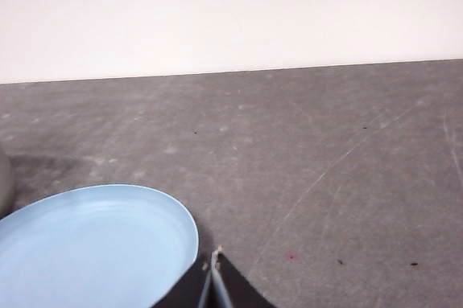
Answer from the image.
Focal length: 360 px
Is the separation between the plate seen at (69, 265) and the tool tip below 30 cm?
yep
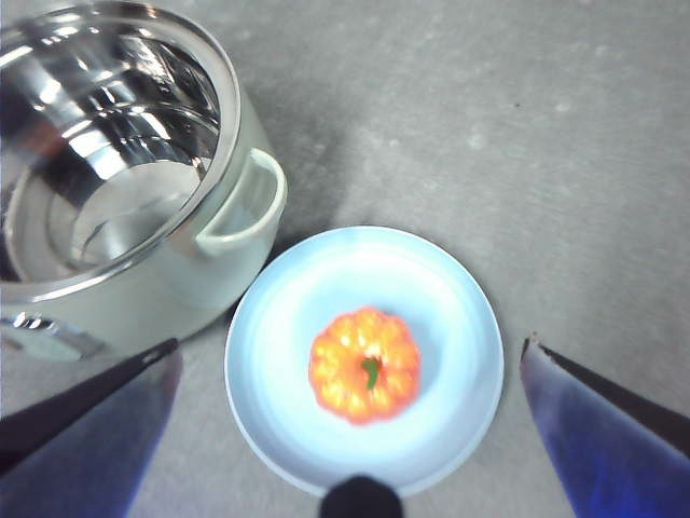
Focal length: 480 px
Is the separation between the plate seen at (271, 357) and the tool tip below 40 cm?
yep
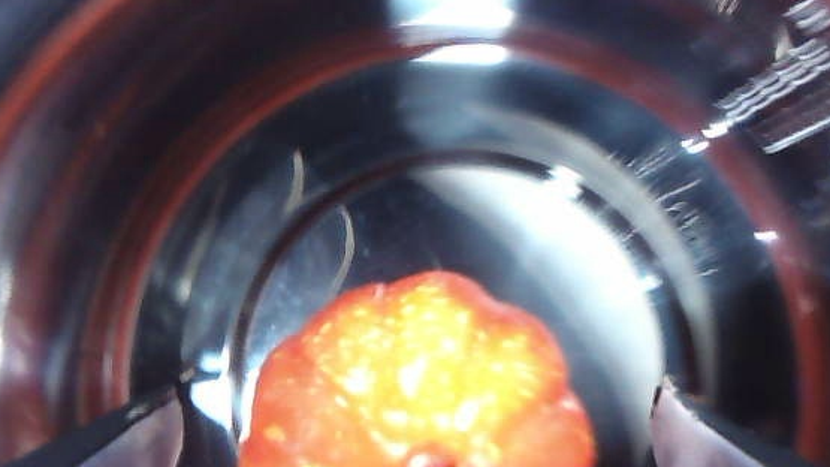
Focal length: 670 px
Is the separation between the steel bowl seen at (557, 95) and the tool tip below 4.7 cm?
nope
